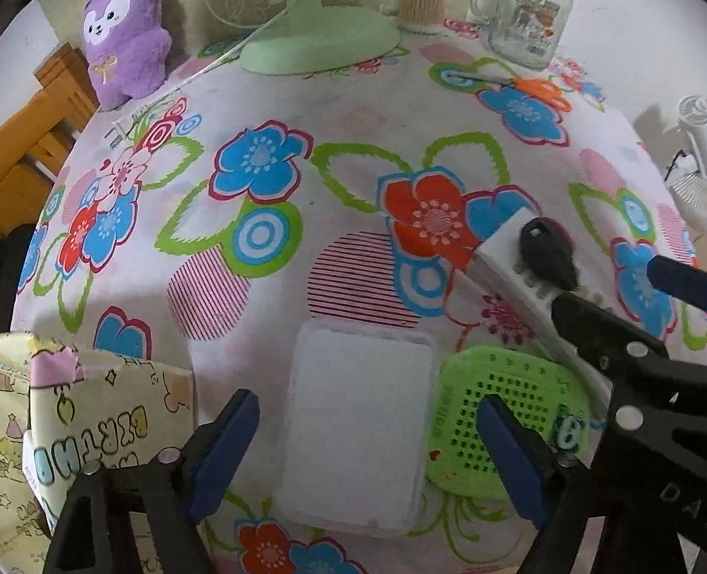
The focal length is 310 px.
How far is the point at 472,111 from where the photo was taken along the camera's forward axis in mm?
200

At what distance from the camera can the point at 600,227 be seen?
0.159m

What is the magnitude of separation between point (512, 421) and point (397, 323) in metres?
0.074

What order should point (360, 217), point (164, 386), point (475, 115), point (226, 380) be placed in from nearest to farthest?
point (164, 386) < point (226, 380) < point (360, 217) < point (475, 115)

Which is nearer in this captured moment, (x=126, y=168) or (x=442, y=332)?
(x=442, y=332)

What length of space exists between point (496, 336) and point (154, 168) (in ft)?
0.907

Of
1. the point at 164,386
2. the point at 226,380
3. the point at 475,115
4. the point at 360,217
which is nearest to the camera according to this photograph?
the point at 164,386

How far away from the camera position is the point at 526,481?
0.204 feet

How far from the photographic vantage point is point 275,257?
0.162m

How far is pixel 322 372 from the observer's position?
11.2 cm

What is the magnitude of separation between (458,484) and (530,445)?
0.196 feet

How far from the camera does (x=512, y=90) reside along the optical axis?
21.4 centimetres

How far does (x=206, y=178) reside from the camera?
0.622ft

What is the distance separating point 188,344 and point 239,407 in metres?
0.074

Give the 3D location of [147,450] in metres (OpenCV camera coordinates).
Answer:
(-0.084, 0.063, 0.089)

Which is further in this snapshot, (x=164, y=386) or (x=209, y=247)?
(x=209, y=247)

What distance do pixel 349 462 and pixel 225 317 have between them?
0.322 ft

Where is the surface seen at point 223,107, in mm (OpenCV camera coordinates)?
(-117, -163, 222)

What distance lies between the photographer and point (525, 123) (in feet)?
0.641

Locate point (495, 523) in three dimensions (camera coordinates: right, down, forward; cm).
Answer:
(7.0, 11.6, 10.6)

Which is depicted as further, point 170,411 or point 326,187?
point 326,187

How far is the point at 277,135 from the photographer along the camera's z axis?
0.199 meters

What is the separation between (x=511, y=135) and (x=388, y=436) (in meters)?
0.221
